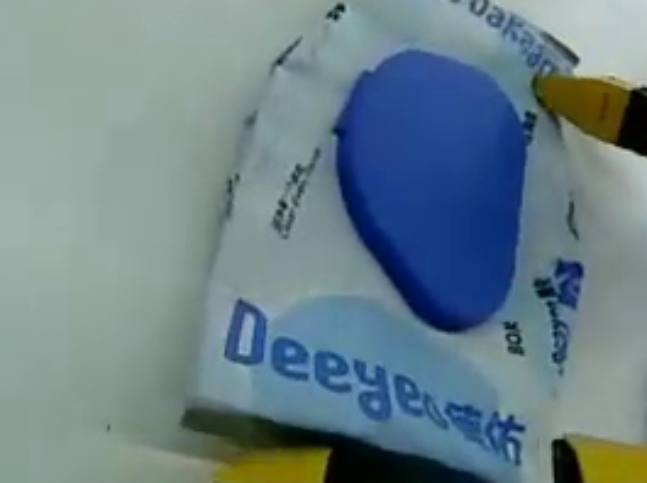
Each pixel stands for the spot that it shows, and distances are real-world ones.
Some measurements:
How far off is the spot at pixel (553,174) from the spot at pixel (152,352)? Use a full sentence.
The Euclidean distance from the spot at pixel (152,352) to the spot at pixel (553,174) measures 157 mm.

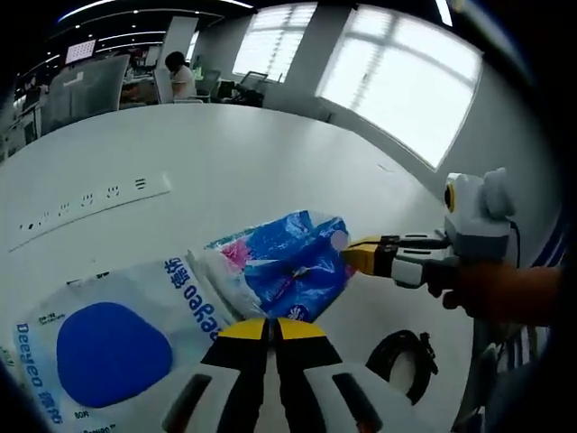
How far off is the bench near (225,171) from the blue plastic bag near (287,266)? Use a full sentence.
The Euclidean distance from the blue plastic bag near (287,266) to the bench near (225,171) measures 192 mm.

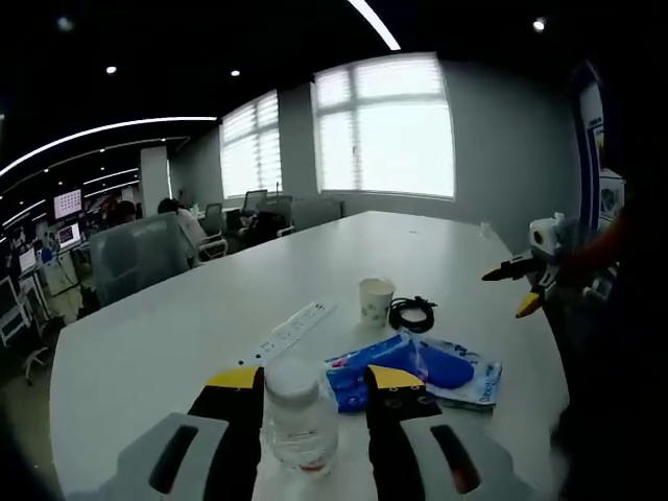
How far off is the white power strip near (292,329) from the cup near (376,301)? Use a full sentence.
The Euclidean distance from the cup near (376,301) to the white power strip near (292,329) measures 180 mm.

